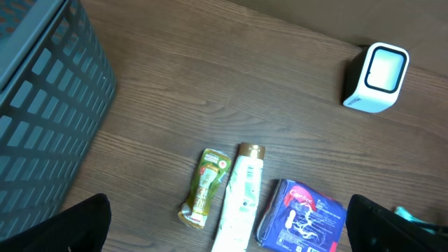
what is distance of the grey basket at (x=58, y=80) to the camera
Tell me briefly.
Answer: Close to 25.4 centimetres.
Up-down offset from the TCP line to the grey basket, per the wrist camera? Tell me briefly.
Answer: Approximately 0.7 centimetres up.
How far left/right must the TCP travel to sit in line with the grey basket? Tell me briefly.
Answer: Something like 18.8 centimetres to the left.
